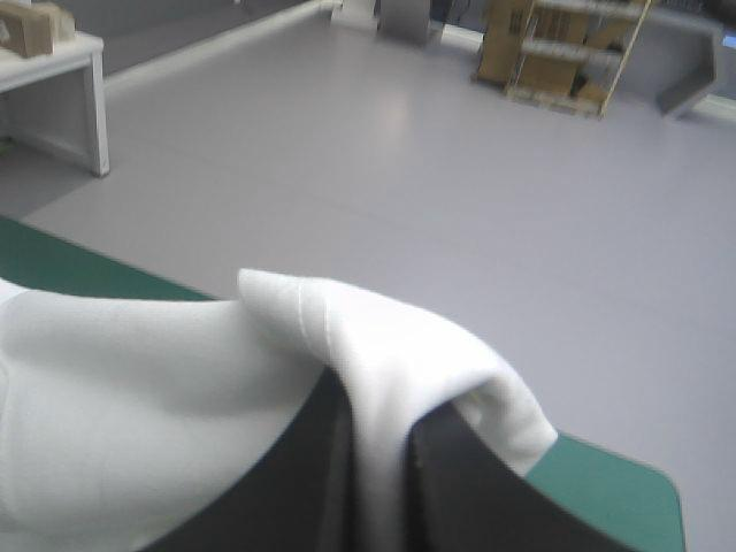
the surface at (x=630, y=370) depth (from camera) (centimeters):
213.6
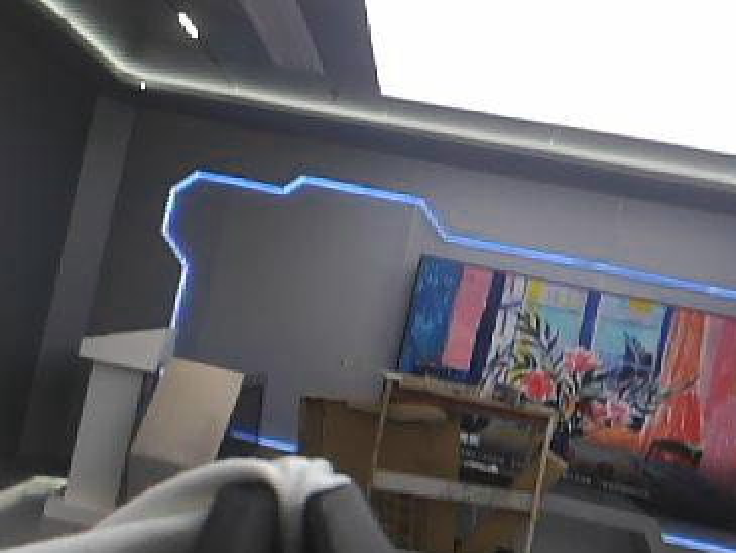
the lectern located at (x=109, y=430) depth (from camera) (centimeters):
591.7
